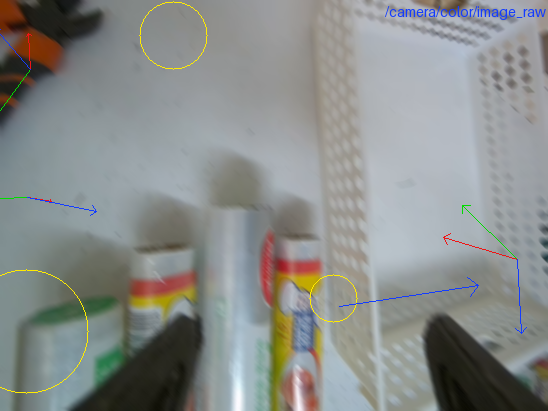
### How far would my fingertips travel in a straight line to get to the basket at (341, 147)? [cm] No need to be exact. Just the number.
15

